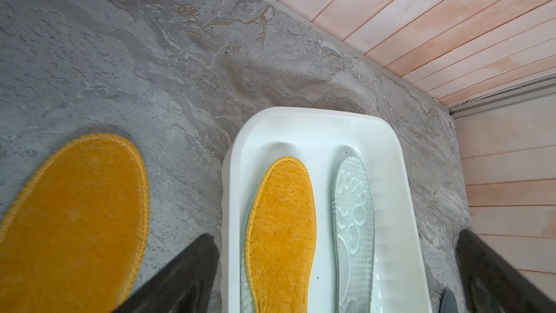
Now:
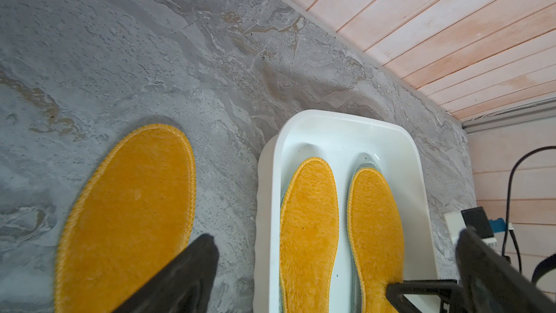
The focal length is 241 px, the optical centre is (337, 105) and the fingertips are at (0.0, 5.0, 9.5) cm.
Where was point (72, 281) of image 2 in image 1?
out of view
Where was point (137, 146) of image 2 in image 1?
[72, 160]
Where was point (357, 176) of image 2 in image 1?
[338, 171]
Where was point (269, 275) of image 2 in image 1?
[228, 289]
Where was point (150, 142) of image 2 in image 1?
[88, 155]
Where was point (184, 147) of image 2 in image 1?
[132, 157]
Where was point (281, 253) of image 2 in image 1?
[251, 263]
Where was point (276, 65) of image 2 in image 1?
[242, 60]
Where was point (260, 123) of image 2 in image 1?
[224, 123]
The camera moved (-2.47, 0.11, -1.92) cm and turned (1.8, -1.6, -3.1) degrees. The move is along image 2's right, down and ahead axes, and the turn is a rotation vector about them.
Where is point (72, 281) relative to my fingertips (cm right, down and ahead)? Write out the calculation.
In image 1: out of view, so can't triangulate
Estimated depth ≈ 16.0 cm
Right of the camera ≈ -17.7 cm
Down from the camera ≈ 11.0 cm
From the fingertips = (right, down, depth) − fingertips = (-17.7, 11.0, 16.0) − (0.0, 5.0, 9.5) = (-17.7, 6.0, 6.5) cm
Would closing now pinch that exact spot? no
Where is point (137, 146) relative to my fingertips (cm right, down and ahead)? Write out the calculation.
In image 1: (72, 160)
Lens distortion: small
Without the rotation = (72, 160) rotated by (-1.8, 1.6, 3.1) degrees = (82, 152)
Parallax in x = 82 − 137 = -55 px
Pixels from centre = 82 − 337 = -255 px
Depth = (focal length × move right − pixels from centre × move ahead) ÷ parallax = (241 × (-2.47) − (-255) × (-1.92)) ÷ (-55) = (-595.27 − 489.6) ÷ (-55) = -1084.87 ÷ (-55) = 19.7 cm
Right of the camera ≈ -16.4 cm
Down from the camera ≈ 3.1 cm
From the fingertips = (right, down, depth) − fingertips = (-16.4, 3.1, 19.7) − (0.0, 5.0, 9.5) = (-16.4, -1.9, 10.2) cm
Would closing now pinch that exact spot? no
